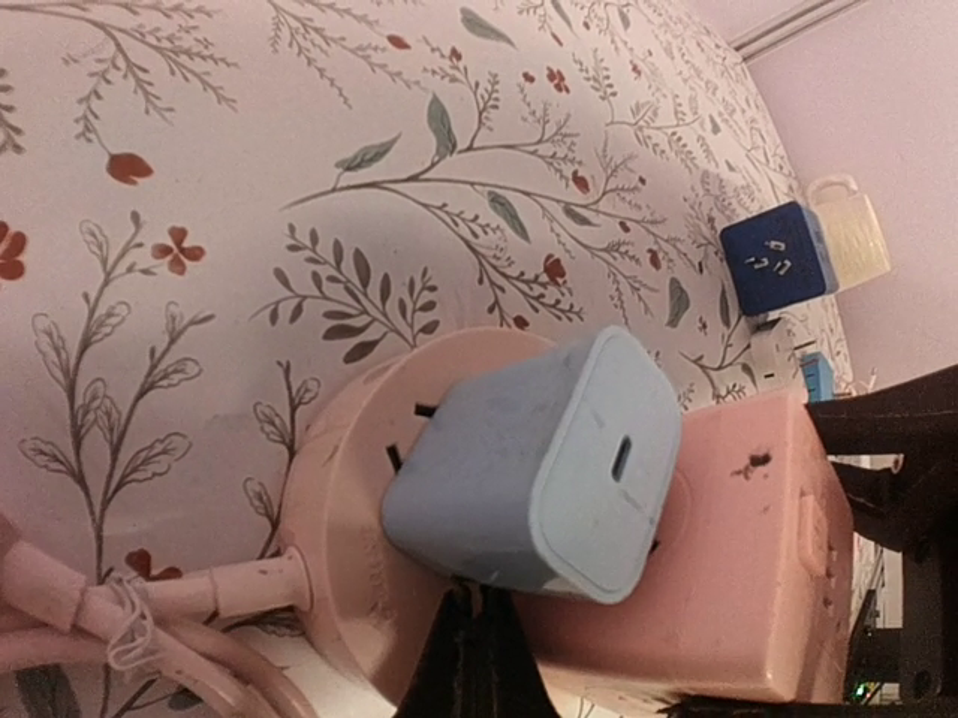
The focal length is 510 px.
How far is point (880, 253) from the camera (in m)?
0.40
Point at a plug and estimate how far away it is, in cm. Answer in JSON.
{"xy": [532, 464], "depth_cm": 6.7}
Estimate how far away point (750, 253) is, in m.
0.28
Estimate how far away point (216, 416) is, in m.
0.10
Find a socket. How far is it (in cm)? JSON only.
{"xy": [750, 539], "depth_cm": 7.1}
